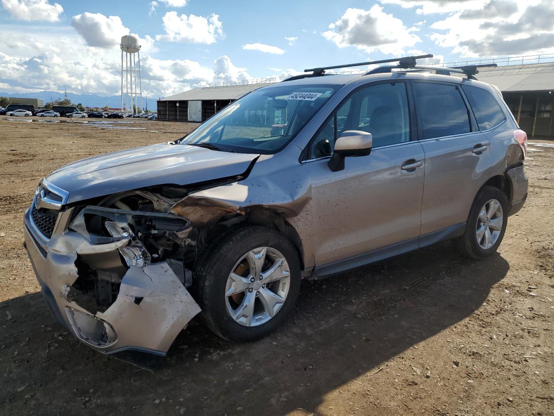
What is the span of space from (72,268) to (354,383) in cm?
191

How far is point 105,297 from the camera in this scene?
8.61ft

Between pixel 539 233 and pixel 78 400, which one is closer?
pixel 78 400

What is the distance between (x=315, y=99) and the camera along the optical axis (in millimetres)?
3586

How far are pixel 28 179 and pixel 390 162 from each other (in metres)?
8.20

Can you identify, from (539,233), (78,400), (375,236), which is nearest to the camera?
(78,400)

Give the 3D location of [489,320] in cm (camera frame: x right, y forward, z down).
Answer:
(177, 350, 94)

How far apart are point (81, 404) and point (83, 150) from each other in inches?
552

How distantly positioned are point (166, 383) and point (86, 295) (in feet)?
2.48

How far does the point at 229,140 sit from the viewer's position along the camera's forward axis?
12.3 feet

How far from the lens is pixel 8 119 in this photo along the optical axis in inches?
1618

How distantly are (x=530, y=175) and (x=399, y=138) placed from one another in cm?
898

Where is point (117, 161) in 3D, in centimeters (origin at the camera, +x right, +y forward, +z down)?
(-123, 326, -36)

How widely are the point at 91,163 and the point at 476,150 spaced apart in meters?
3.66

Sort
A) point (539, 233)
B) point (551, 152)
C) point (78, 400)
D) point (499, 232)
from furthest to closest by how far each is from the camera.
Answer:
point (551, 152) → point (539, 233) → point (499, 232) → point (78, 400)

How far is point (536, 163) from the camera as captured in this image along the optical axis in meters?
13.6

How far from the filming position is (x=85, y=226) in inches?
106

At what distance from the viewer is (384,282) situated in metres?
4.25

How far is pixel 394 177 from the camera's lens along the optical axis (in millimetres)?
3641

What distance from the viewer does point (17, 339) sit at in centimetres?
313

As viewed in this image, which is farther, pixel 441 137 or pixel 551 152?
pixel 551 152

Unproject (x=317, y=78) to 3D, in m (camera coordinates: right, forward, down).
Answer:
(0.39, 4.11, -1.26)

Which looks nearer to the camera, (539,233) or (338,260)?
(338,260)
